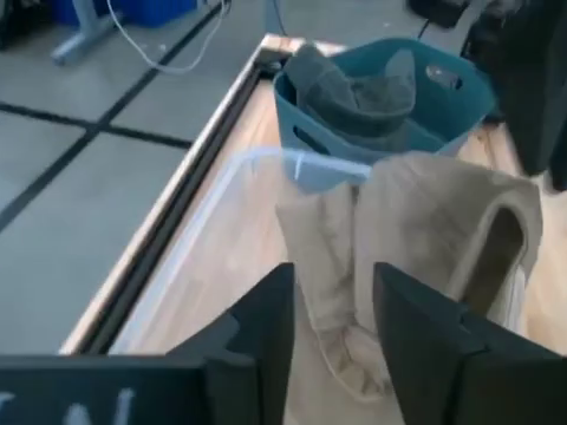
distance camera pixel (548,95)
159 mm

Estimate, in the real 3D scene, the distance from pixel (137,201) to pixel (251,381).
1678 mm

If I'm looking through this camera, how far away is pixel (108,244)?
1460 mm

